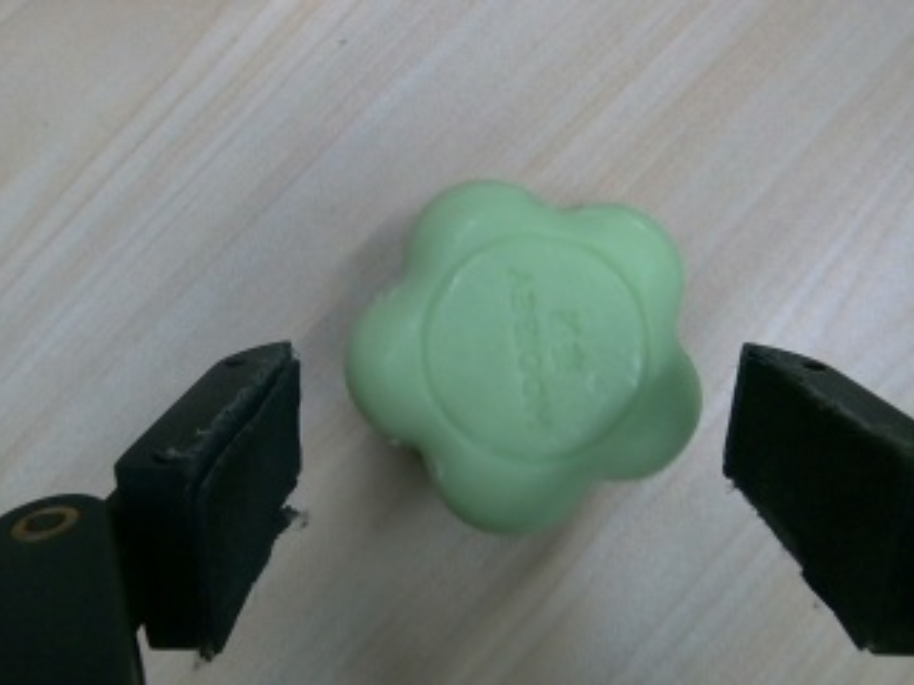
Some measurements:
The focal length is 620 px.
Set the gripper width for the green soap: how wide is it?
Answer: 2.3 in
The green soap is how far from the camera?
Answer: 4.1 in
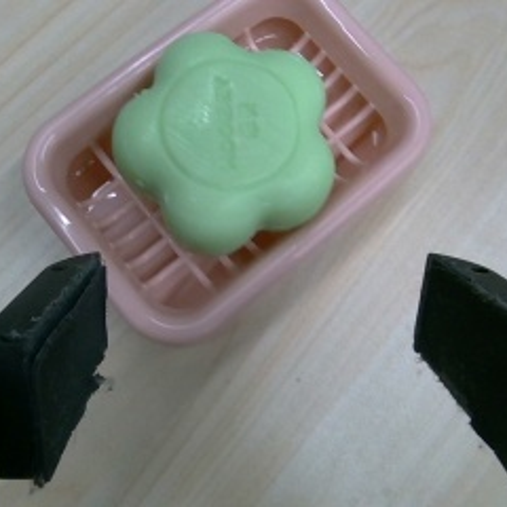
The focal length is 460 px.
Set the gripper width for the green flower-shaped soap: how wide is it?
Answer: 2.4 in
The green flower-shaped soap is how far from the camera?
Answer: 5.0 in
